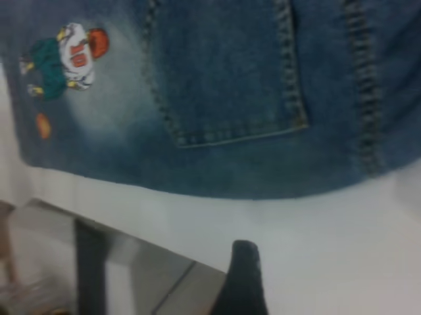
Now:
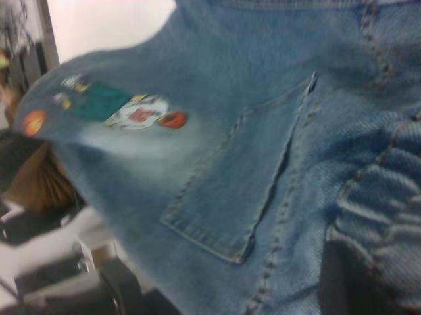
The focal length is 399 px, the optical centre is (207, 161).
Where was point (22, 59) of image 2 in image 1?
out of view
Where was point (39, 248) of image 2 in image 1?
out of view
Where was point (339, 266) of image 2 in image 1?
on the gripper
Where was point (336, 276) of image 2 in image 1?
on the gripper
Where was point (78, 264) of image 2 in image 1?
out of view
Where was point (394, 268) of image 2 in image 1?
on the gripper
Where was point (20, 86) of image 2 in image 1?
out of view
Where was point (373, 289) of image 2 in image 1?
on the gripper
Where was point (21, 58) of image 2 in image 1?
out of view
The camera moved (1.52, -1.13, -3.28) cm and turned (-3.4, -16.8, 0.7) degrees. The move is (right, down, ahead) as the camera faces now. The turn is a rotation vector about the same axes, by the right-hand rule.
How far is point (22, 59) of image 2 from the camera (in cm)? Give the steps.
In image 1: out of view, so can't triangulate
Depth by eye ≈ 182.4 cm
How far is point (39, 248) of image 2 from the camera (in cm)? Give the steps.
In image 1: out of view, so can't triangulate
Depth by eye ≈ 335.4 cm
